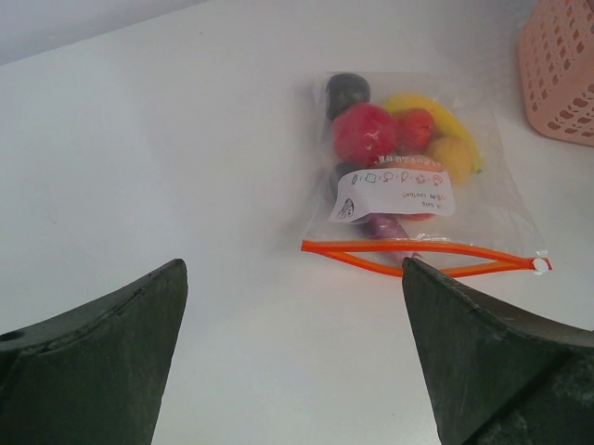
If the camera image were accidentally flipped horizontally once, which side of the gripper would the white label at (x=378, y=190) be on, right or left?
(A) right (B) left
B

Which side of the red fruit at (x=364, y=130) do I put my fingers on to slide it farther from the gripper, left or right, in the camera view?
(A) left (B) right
A

